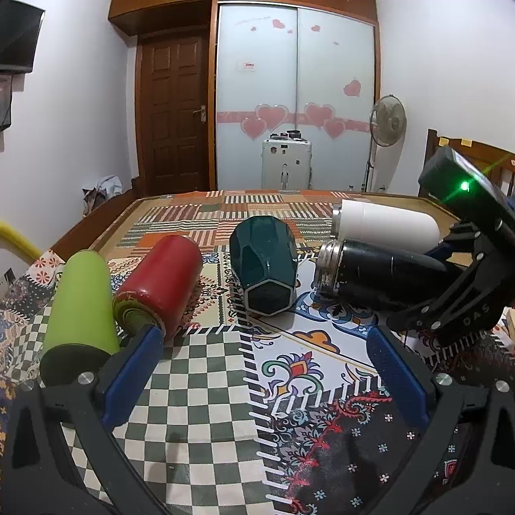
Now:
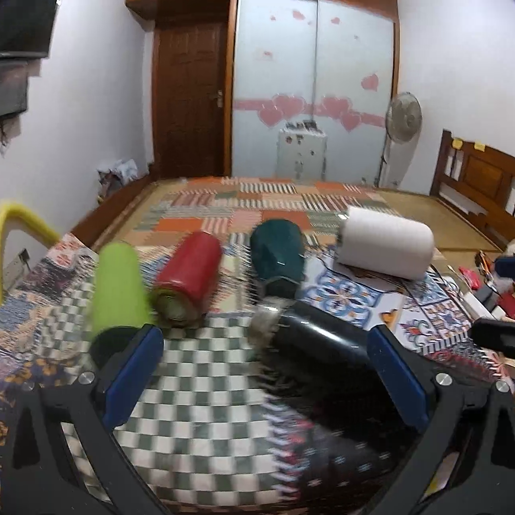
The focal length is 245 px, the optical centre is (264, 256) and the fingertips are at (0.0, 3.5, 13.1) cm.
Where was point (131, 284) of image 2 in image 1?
[96, 297]
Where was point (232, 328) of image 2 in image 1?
[213, 345]
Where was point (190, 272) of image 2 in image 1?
[160, 280]
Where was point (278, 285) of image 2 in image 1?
[264, 290]
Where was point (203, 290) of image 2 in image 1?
[177, 301]
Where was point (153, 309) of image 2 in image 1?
[117, 325]
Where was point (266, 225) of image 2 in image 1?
[248, 223]
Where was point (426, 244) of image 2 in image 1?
[431, 236]
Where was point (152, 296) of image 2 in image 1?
[116, 309]
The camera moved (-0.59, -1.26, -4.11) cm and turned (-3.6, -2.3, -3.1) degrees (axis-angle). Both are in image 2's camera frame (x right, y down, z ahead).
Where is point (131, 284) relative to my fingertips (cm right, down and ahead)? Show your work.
Match in image 1: (96, 297)
Lens distortion: too large to triangulate
Depth: about 21.3 cm
Right of the camera: about -13.0 cm
Down from the camera: about 2.8 cm
Offset = (right, down, depth) - fingertips = (-13.0, 2.8, 21.3) - (0.0, 3.5, 13.1) = (-13.0, -0.7, 8.2) cm
If I closed now, would that point be between the fingertips? no
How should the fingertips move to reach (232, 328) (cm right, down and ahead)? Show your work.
Match in image 1: (213, 345)
Lens distortion: too large to triangulate
Depth: about 24.2 cm
Right of the camera: about -3.3 cm
Down from the camera: about 7.3 cm
Offset = (right, down, depth) - fingertips = (-3.3, 7.3, 24.2) - (0.0, 3.5, 13.1) = (-3.3, 3.8, 11.1) cm
If I closed now, would that point be between the fingertips? no
